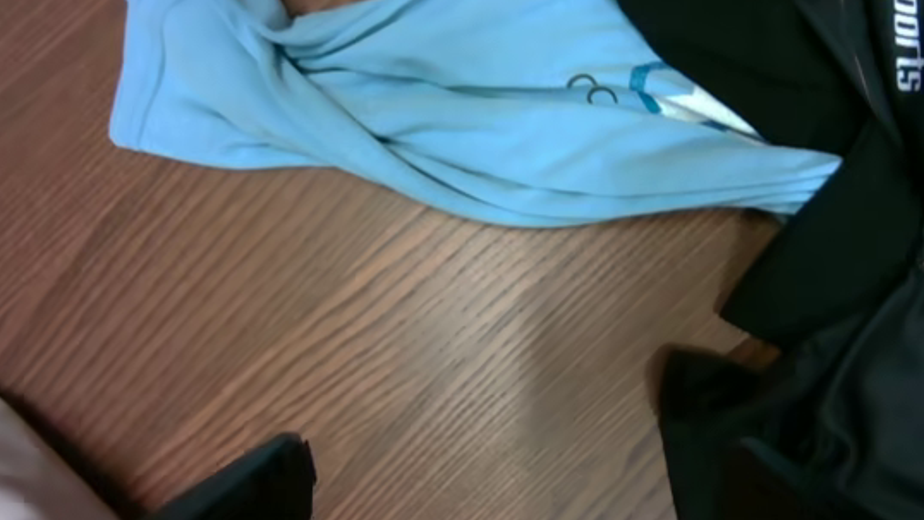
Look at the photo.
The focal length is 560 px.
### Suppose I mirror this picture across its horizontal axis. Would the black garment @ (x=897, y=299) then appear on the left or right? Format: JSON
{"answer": "right"}

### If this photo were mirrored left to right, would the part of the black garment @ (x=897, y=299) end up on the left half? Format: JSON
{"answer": "yes"}

